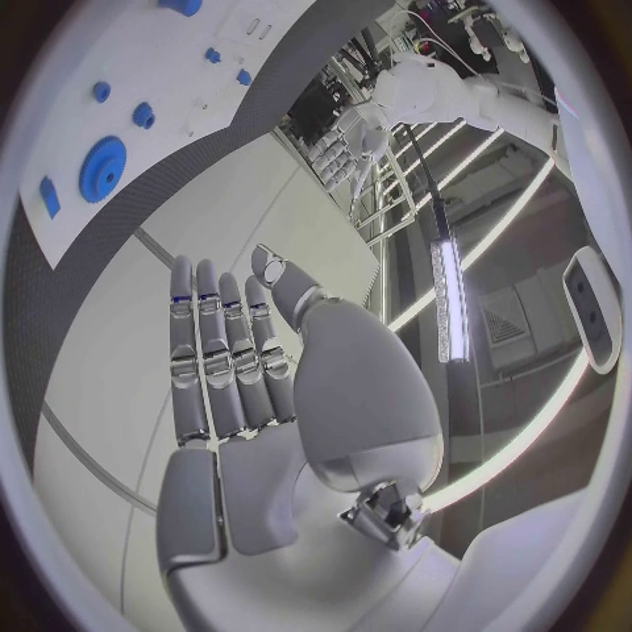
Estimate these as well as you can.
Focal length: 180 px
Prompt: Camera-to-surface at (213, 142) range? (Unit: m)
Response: 0.30

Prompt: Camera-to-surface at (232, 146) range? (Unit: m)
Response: 0.41

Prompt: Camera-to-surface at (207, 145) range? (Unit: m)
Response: 0.29

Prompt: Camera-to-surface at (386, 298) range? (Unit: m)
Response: 2.02

